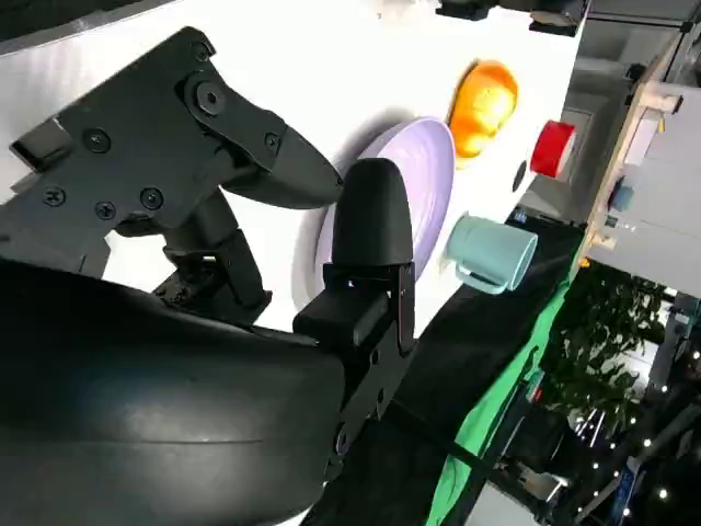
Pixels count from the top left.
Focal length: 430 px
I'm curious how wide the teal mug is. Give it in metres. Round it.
Approx. 0.11 metres
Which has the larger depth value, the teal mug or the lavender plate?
The teal mug
